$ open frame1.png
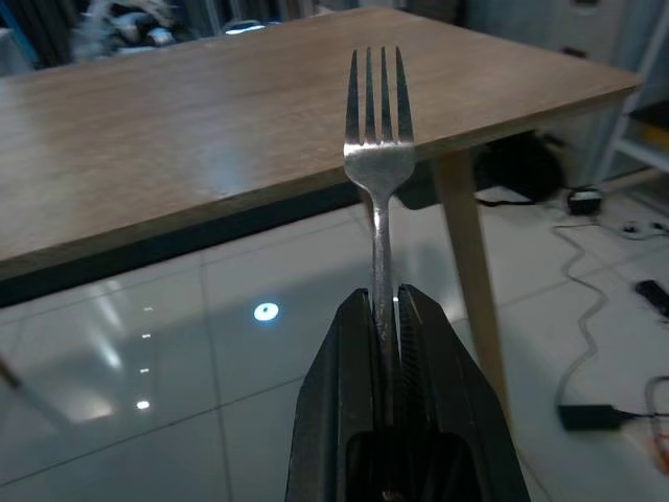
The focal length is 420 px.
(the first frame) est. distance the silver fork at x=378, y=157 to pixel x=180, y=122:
36cm.
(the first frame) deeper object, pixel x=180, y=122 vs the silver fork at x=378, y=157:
Pixel x=180, y=122.
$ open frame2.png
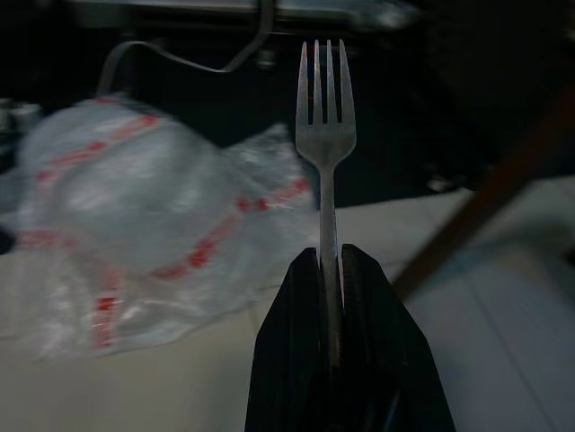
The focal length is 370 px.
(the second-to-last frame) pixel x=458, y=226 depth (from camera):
49cm.
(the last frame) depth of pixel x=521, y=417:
75cm.
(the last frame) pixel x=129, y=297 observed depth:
71cm.
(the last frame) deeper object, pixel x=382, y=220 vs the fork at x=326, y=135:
Pixel x=382, y=220.
